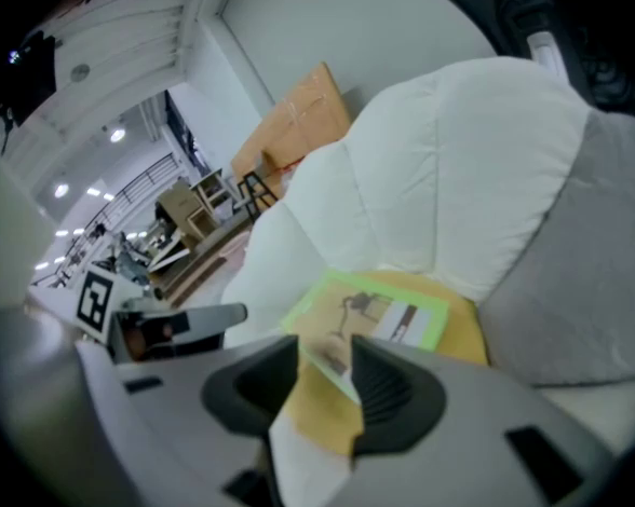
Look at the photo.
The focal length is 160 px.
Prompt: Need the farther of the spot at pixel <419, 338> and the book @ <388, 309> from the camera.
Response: book @ <388, 309>

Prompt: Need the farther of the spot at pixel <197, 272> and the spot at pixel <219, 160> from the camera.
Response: spot at pixel <219, 160>

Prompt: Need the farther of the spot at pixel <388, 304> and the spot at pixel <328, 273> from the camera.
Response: spot at pixel <328, 273>

